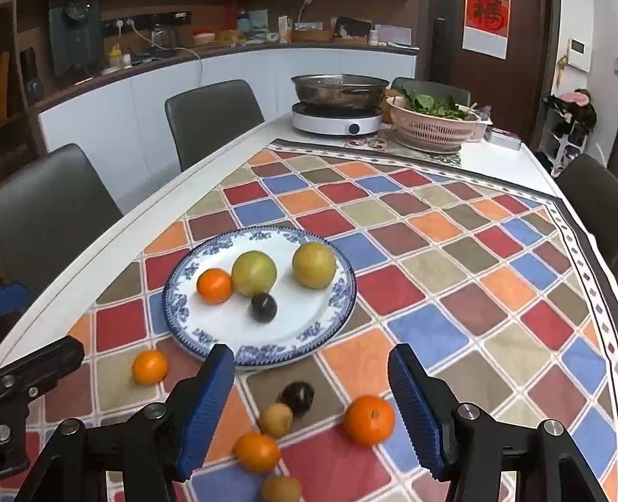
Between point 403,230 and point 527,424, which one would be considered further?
point 403,230

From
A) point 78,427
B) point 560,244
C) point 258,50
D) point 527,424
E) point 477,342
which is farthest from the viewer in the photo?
point 258,50

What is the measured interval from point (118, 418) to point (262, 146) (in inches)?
25.64

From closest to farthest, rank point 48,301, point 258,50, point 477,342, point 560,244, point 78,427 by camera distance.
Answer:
1. point 78,427
2. point 477,342
3. point 48,301
4. point 560,244
5. point 258,50

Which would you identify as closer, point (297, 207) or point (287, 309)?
point (287, 309)

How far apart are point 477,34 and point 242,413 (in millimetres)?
2466

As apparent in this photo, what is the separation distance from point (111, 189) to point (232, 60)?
92.1 cm

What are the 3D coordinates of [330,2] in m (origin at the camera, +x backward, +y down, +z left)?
(-1.630, -1.692, -0.141)

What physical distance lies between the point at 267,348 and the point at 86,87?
1011 millimetres

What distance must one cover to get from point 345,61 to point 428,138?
1327 millimetres

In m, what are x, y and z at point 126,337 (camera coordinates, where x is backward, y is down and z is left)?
(-0.294, 0.093, 0.201)

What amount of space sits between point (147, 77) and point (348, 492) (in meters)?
1.291

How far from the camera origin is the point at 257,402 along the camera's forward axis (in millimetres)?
245

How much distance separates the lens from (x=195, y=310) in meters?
0.319

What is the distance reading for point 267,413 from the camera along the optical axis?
0.709ft

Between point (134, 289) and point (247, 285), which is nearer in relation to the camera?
point (247, 285)

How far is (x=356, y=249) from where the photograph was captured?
0.410 m

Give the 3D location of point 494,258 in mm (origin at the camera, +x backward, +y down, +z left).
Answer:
(-395, 8, -267)

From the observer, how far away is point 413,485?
18.1 centimetres

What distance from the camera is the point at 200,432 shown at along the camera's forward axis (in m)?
0.076

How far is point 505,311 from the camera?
12.47 inches

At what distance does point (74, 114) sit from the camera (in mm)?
706

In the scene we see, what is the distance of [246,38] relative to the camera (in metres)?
1.791
